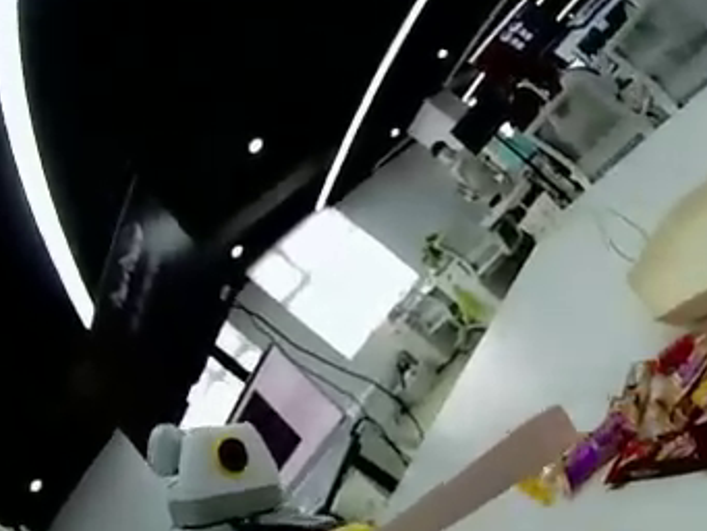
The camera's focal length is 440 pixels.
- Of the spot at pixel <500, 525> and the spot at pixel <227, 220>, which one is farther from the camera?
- the spot at pixel <227, 220>
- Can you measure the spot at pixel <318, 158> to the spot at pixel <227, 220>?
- 1.38 meters
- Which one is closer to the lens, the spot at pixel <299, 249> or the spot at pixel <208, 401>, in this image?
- the spot at pixel <208, 401>
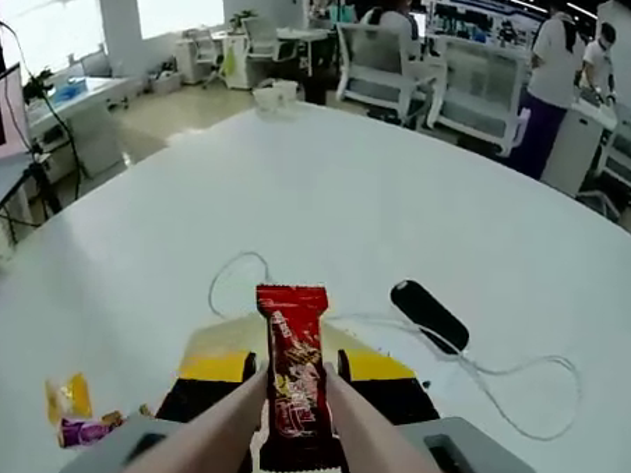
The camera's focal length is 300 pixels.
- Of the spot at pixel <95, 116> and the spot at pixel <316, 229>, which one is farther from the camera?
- the spot at pixel <95, 116>
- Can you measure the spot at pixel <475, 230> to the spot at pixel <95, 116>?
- 2.61 meters
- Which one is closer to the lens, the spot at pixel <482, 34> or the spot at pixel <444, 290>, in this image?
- the spot at pixel <444, 290>
